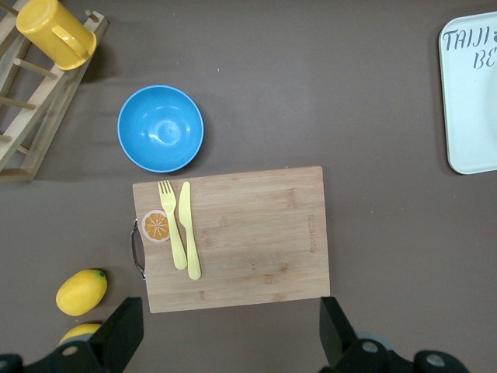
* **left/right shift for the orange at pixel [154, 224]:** Left 15.8 centimetres.
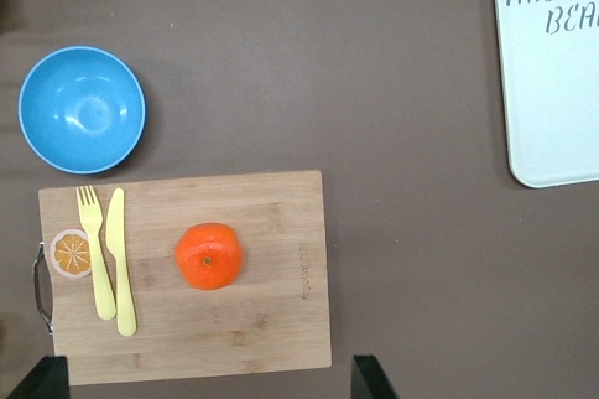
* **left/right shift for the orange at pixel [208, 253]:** Left 2.5 centimetres.
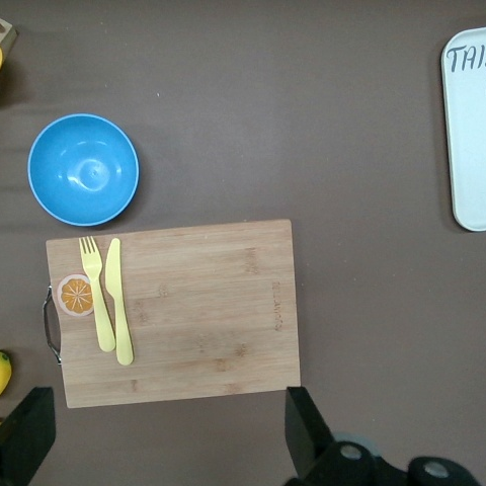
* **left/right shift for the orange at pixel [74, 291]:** Left 15.3 centimetres.
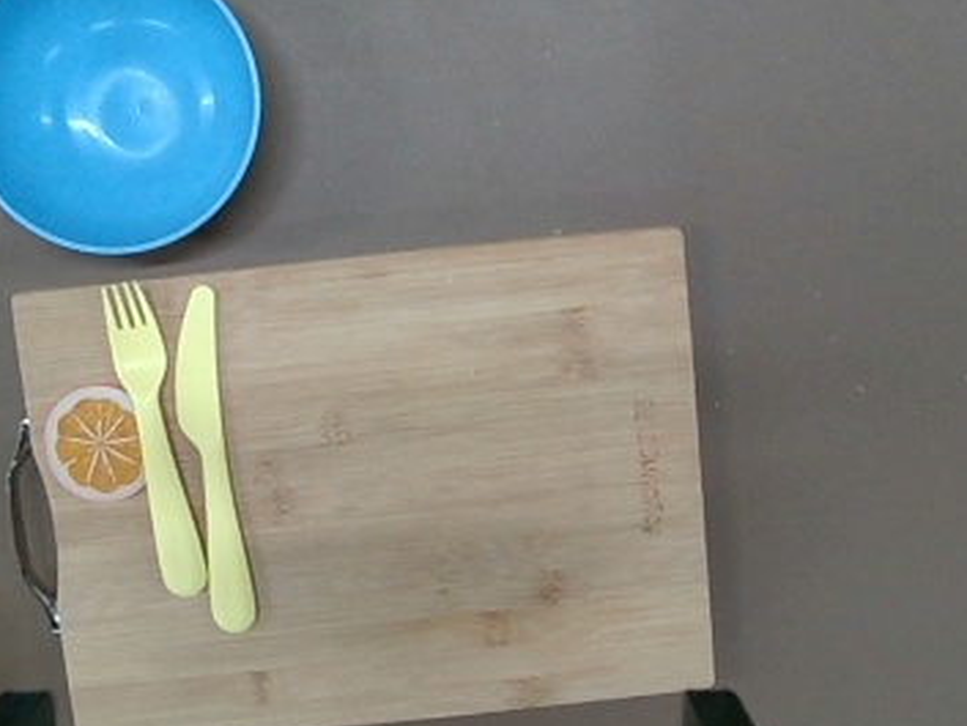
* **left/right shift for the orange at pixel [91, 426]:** Left 16.0 centimetres.
